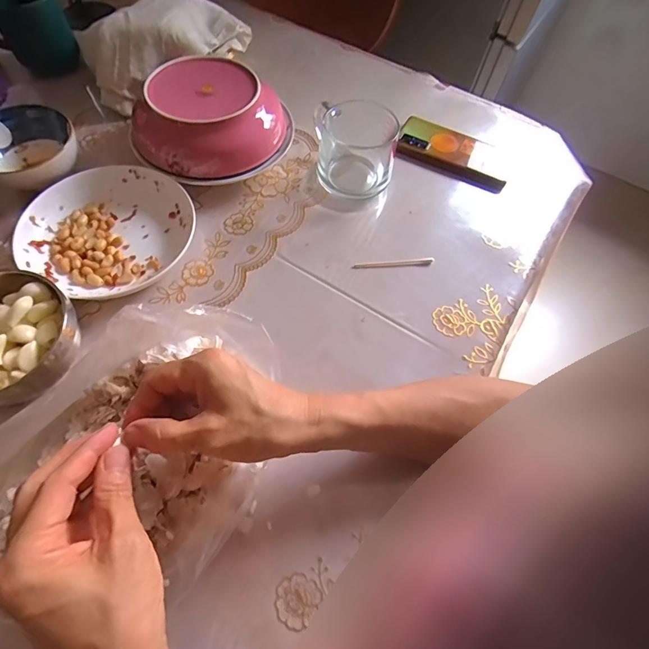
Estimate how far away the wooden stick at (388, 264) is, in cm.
43.3
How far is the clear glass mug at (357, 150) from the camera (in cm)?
46.6
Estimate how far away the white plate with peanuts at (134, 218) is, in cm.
41.7
